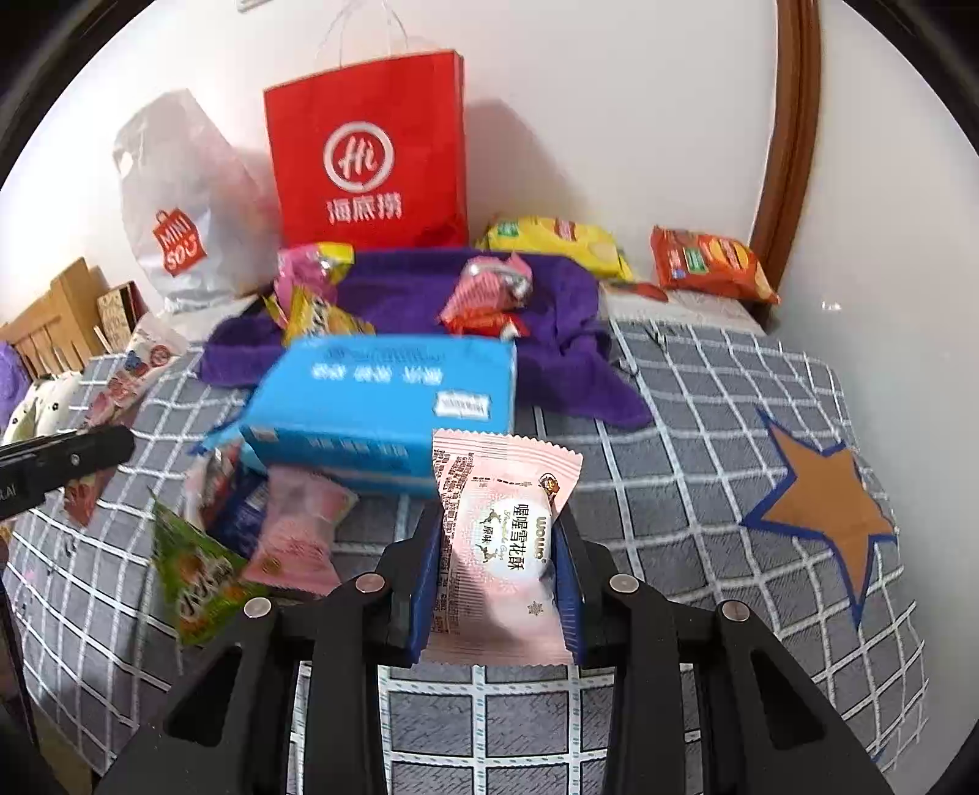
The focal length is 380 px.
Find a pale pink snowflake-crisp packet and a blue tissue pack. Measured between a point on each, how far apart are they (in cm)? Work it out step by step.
Pale pink snowflake-crisp packet: at (505, 490), depth ≈ 10.9 cm
Blue tissue pack: at (355, 410), depth ≈ 18.4 cm
Gap in the image plane ≈ 7.9 cm
Depth gap = 18.4 - 10.9 = 7.5 cm
Straight-line distance = √(gap in the image plane² + depth gap²) = √(7.9² + 7.5²) = 10.9 cm
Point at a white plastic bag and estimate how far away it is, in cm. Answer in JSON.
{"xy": [202, 233], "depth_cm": 32.2}
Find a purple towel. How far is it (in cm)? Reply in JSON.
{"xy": [399, 291], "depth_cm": 38.8}
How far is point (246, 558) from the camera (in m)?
0.16
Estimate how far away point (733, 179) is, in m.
0.41
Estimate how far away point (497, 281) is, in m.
0.32
